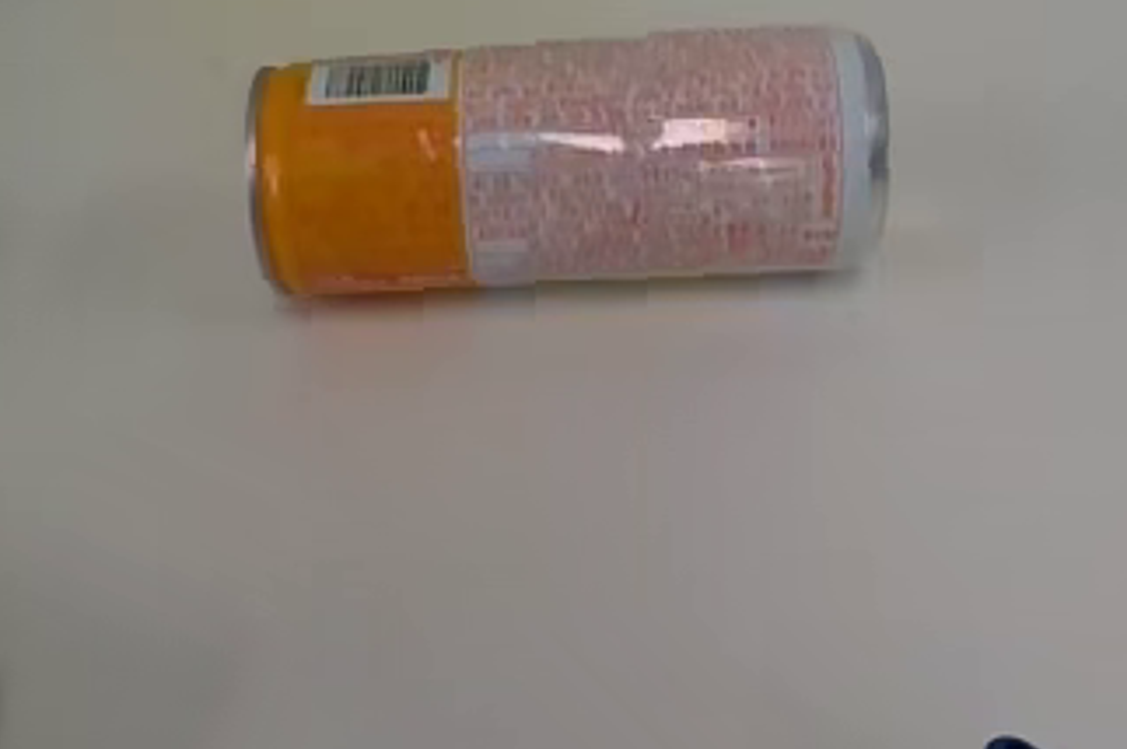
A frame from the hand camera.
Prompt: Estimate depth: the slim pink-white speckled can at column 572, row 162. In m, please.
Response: 0.283 metres

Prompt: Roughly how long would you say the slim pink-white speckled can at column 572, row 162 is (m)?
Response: 0.131 metres

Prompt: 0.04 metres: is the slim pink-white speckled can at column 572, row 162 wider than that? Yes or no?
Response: Yes

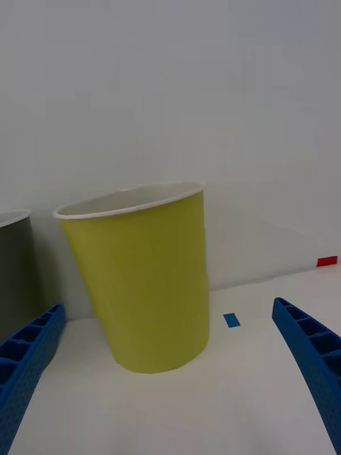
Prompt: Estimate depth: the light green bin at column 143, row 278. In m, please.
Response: 0.328 metres

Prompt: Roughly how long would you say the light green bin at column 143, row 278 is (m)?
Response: 0.292 metres

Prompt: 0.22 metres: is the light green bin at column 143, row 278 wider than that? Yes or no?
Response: No

